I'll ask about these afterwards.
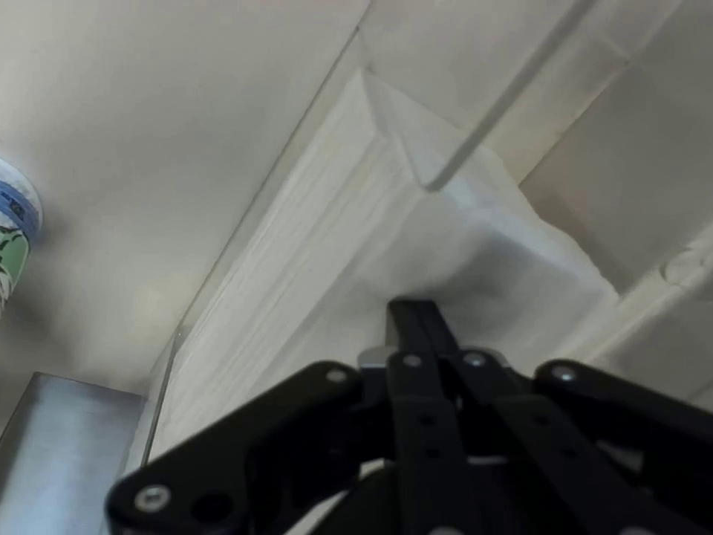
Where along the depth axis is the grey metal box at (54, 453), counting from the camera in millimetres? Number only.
301
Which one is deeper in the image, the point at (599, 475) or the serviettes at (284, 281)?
serviettes at (284, 281)
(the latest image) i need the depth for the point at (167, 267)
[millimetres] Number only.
293
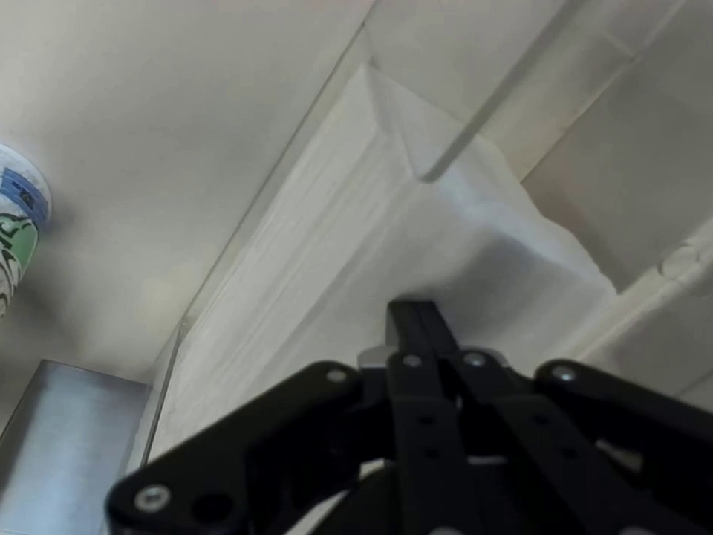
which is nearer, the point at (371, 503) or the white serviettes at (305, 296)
point at (371, 503)
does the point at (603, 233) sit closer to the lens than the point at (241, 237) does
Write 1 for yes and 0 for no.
1
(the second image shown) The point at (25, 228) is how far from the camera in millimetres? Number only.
240
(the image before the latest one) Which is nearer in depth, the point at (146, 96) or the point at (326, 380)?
point at (326, 380)
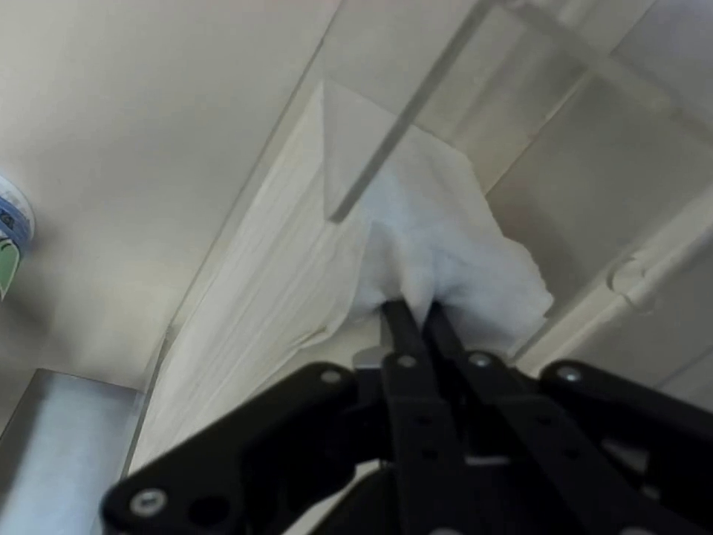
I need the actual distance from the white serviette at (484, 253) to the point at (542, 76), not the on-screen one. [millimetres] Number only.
122
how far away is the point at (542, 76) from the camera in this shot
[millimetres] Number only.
253
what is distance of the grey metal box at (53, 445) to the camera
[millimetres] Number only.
319
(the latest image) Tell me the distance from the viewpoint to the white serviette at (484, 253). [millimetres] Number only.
174
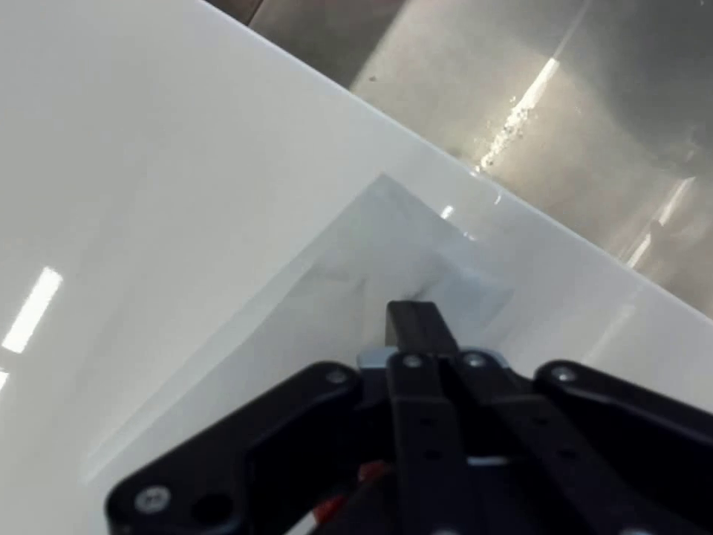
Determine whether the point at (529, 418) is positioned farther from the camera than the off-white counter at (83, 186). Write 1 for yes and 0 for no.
0
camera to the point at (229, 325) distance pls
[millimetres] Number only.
269
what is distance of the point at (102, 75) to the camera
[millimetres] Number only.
274
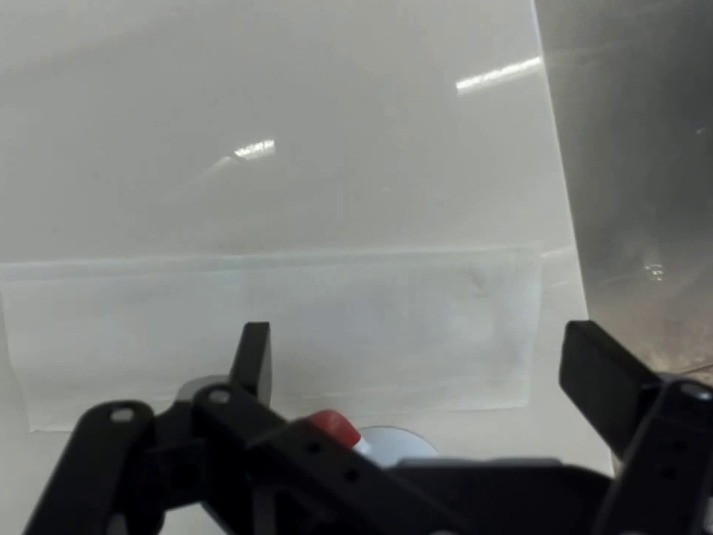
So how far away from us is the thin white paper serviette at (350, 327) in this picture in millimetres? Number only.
244
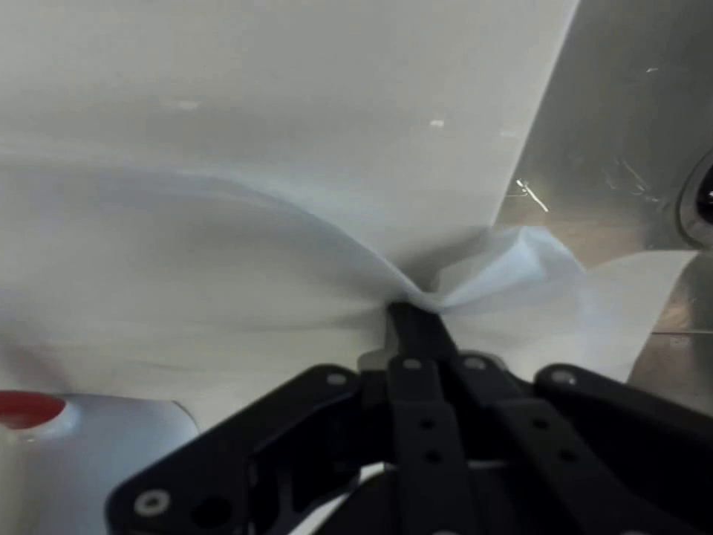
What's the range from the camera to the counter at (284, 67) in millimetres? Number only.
116
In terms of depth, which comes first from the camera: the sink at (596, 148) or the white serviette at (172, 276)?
white serviette
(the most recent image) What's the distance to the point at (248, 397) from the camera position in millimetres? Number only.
185
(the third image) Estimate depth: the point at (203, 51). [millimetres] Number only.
235
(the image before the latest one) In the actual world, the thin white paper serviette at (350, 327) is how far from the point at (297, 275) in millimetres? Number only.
34
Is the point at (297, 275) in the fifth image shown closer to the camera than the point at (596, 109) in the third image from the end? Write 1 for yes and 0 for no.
1
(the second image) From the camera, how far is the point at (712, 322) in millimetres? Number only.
183
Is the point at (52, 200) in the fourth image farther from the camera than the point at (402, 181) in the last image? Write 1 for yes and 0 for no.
1
